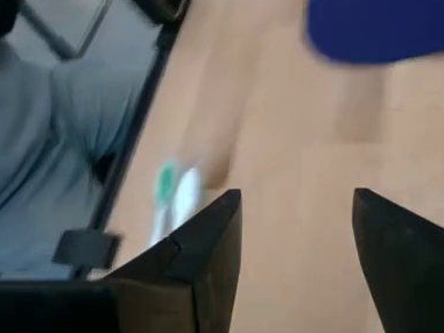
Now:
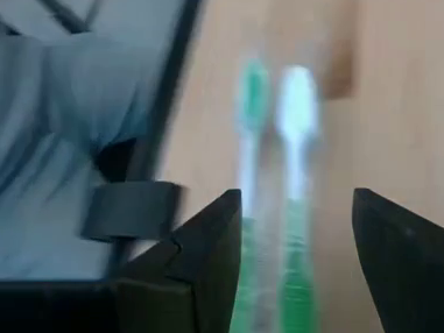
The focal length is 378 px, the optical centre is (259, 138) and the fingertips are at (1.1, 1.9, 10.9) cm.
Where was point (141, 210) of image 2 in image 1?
[94, 249]
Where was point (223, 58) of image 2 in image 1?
[156, 150]
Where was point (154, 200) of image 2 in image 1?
[103, 244]
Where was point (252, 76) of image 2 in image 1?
[167, 170]
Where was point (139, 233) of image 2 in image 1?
[93, 264]
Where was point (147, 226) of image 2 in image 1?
[97, 261]
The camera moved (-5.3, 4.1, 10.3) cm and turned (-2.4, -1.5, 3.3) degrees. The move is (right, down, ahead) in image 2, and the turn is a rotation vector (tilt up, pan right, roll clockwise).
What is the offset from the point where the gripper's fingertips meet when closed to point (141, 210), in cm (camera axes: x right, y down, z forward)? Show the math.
Match in image 1: (94, 249)
Lens distortion: small
Corrected for the turn = (94, 249) rotated by (2.4, 1.5, -3.3) degrees = (114, 240)
Shift in y = 240 - 210 = 30 px
Pixels from centre = 240 - 138 = 102 px
Depth = (focal length * move down - pixels from centre * move ahead) / shift = (378 * 4.1 - 102 * 10.3) / 30 = (1549.8 - 1050.6) / 30 = 499.2 / 30 = 16.6 cm
Right of the camera = (x - centre x) * depth / focal length = (141 - 259) * 16.6 / 378 = -5.2 cm
Down from the camera = (y - centre y) * depth / focal length = (210 - 138) * 16.6 / 378 = 3.2 cm
Offset = (right, down, depth) - fingertips = (-5.2, 3.2, 16.6) - (1.1, 1.9, 10.9) = (-6.3, 1.3, 5.7) cm
If I closed now, would that point be between the fingertips? no
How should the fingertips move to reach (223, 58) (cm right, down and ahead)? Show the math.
Match in image 1: (156, 150)
Lens distortion: small
Corrected for the turn = (156, 150) rotated by (2.4, 1.5, -3.3) degrees = (167, 140)
Shift in y = 140 - 58 = 82 px
Pixels from centre = 140 - 138 = 2 px
Depth = (focal length * move down - pixels from centre * move ahead) / shift = (378 * 4.1 - 2 * 10.3) / 82 = (1549.8 - 20.6) / 82 = 1529.2 / 82 = 18.6 cm
Right of the camera = (x - centre x) * depth / focal length = (223 - 259) * 18.6 / 378 = -1.8 cm
Down from the camera = (y - centre y) * depth / focal length = (58 - 138) * 18.6 / 378 = -3.9 cm
Offset = (right, down, depth) - fingertips = (-1.8, -3.9, 18.6) - (1.1, 1.9, 10.9) = (-2.9, -5.8, 7.7) cm
If I closed now, would that point be between the fingertips? no
